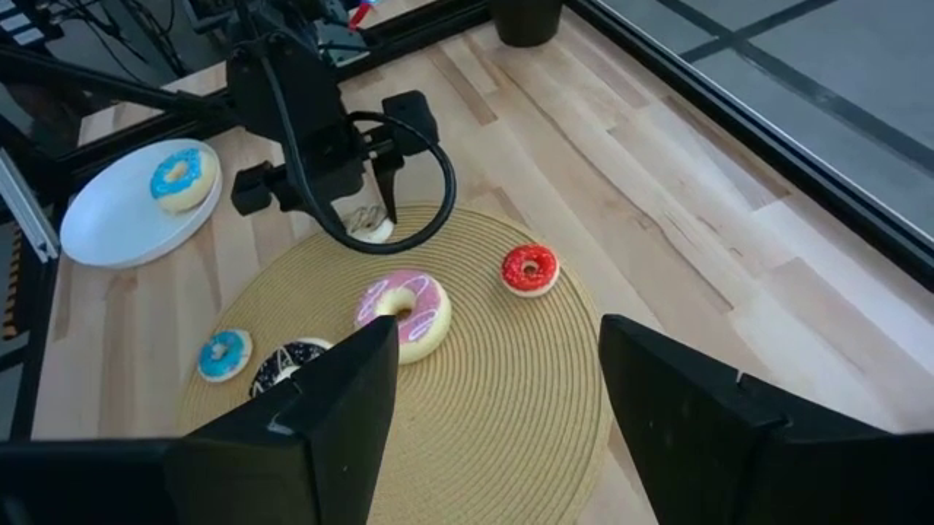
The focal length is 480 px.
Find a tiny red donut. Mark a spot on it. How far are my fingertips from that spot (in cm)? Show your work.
Where the fingertips would meet: pixel (511, 340), depth ≈ 10.9 cm
Tiny red donut: pixel (530, 270), depth ≈ 41.0 cm
Forward = object depth - fingertip depth = 41.0 - 10.9 = 30.1 cm
Right of the fingertips ≈ 4.5 cm
Down from the fingertips ≈ -0.9 cm
Distance = sqrt(forward^2 + right^2 + down^2) = sqrt(30.1^2 + 4.5^2 + (-0.9)^2) = 30.4 cm
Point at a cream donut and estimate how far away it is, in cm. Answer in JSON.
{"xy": [406, 290], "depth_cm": 40.5}
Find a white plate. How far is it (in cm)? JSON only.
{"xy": [121, 232], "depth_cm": 54.4}
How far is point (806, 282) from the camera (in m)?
0.374
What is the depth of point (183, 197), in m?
0.533
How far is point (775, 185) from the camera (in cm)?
43.1
